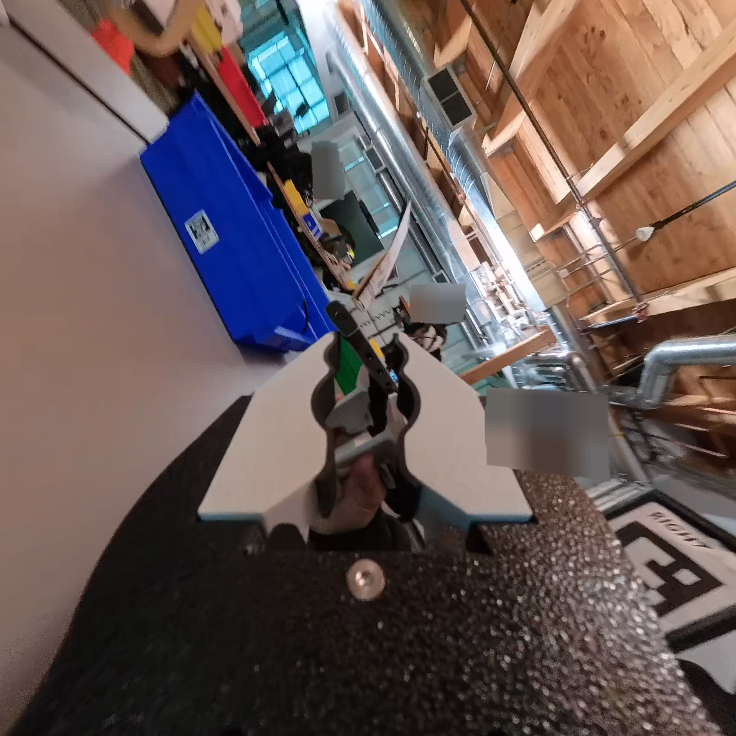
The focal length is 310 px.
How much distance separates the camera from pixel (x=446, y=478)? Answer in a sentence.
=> It's roughly 0.071 m from the lens.
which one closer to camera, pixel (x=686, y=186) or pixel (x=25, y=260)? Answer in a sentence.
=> Pixel (x=25, y=260) is the nearer one.
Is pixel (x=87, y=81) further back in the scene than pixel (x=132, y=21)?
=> yes
